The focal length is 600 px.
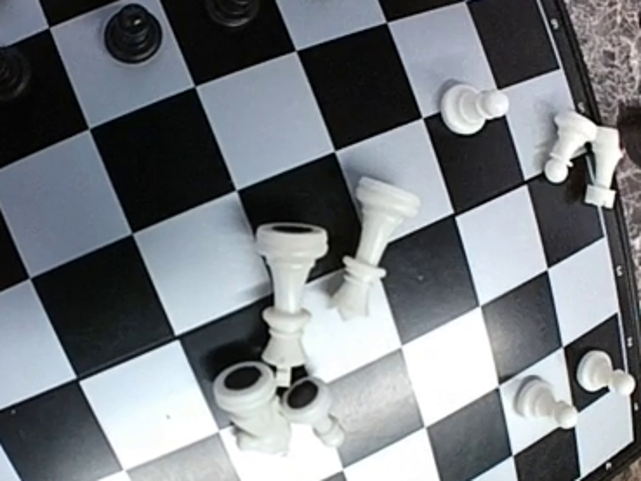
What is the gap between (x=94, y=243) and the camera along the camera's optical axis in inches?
6.12

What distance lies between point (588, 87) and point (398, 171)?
89mm

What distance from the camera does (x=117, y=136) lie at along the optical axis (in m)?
0.155

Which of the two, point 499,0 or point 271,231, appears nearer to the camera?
point 271,231

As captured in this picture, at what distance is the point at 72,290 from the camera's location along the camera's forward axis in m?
0.154

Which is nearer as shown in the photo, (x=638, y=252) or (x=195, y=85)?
(x=195, y=85)

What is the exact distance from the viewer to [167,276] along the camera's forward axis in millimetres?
163

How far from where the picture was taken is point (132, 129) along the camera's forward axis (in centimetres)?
15.6

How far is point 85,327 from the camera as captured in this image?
0.513ft

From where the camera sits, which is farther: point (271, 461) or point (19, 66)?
point (271, 461)

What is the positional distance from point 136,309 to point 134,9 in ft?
0.270

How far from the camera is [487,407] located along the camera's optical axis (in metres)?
0.202

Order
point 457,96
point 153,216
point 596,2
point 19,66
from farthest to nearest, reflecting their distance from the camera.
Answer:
point 596,2
point 457,96
point 153,216
point 19,66

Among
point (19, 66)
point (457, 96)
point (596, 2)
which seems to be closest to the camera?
point (19, 66)

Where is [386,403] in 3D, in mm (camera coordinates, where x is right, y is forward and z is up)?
(22, 189, -52)

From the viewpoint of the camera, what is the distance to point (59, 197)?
15.1cm

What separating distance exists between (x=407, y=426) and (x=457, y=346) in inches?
1.23

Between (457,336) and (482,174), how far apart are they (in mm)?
54

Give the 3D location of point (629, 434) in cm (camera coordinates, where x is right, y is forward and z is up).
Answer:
(14.0, 23.2, -8.2)

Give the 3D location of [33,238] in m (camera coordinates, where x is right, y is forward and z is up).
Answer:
(-0.078, 0.150, 0.001)

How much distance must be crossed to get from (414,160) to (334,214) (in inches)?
1.23

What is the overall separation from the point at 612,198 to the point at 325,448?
0.440 ft

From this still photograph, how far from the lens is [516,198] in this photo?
0.198 meters
